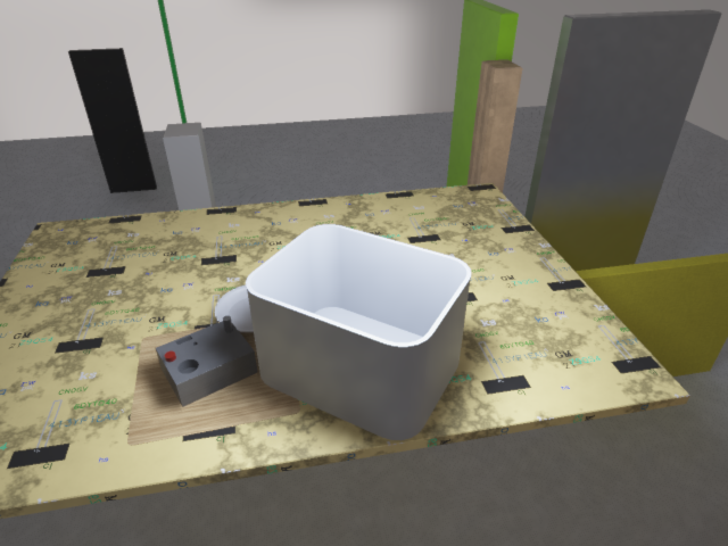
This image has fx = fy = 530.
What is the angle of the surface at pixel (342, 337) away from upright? 0°.
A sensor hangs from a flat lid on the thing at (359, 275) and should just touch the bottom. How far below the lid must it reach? 24.5 cm.
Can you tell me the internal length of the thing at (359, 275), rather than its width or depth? 38.7 cm.
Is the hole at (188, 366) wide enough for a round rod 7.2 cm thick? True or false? False.
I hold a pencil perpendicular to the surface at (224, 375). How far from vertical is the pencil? 90°.
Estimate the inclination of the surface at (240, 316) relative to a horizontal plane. 0°.
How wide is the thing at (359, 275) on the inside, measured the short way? 30.1 cm.
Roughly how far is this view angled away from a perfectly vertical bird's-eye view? 55°.
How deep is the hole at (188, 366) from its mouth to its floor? 2.4 cm.
